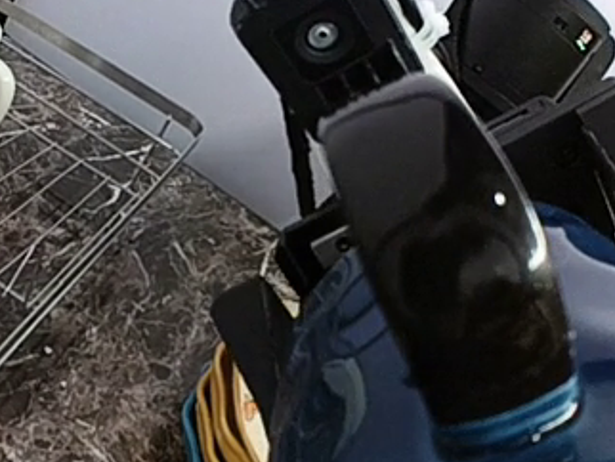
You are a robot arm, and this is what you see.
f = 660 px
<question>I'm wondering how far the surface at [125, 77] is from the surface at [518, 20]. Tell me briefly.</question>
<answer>It comes to 39.3cm.</answer>
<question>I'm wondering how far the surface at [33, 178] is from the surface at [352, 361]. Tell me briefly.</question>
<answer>It comes to 52.7cm.</answer>
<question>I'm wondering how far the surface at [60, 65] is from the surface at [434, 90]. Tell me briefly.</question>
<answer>It comes to 76.3cm.</answer>
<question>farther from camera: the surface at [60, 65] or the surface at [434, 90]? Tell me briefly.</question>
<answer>My answer is the surface at [60, 65].</answer>
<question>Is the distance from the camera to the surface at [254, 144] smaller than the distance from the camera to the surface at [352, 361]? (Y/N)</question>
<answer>N</answer>
